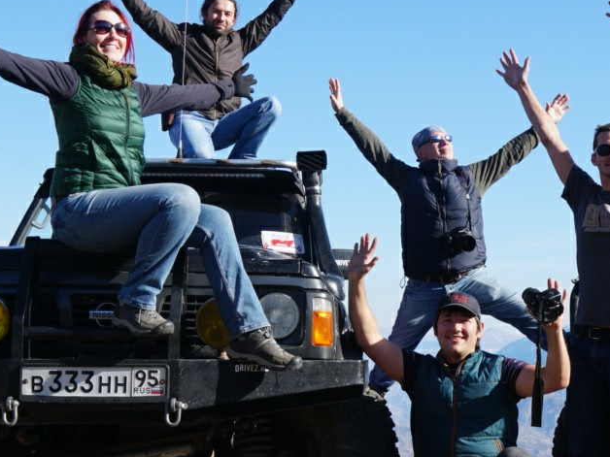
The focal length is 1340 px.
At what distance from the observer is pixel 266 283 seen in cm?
643

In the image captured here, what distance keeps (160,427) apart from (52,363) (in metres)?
0.79

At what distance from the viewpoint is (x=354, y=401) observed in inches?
258

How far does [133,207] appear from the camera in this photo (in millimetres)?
6080

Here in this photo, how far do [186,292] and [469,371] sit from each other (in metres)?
1.39

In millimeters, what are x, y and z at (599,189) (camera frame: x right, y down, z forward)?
(1505, -198, 6779)

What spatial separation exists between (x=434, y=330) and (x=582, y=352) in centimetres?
77

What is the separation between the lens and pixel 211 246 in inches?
239

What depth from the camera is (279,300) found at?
21.2ft

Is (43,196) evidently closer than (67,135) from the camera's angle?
No

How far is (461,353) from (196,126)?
250 centimetres

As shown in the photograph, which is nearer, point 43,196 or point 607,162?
point 607,162

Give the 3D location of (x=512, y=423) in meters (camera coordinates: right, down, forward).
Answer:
(1.02, 0.96, 6.58)

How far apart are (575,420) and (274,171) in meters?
2.15

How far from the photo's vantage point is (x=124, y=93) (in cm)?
661

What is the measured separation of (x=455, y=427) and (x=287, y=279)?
1.06 metres

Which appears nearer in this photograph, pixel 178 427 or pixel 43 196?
pixel 178 427

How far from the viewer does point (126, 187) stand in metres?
6.24

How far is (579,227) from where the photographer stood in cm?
682

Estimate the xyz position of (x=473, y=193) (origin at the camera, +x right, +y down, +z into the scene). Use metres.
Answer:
(1.02, -0.21, 8.06)

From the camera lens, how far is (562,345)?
20.1ft
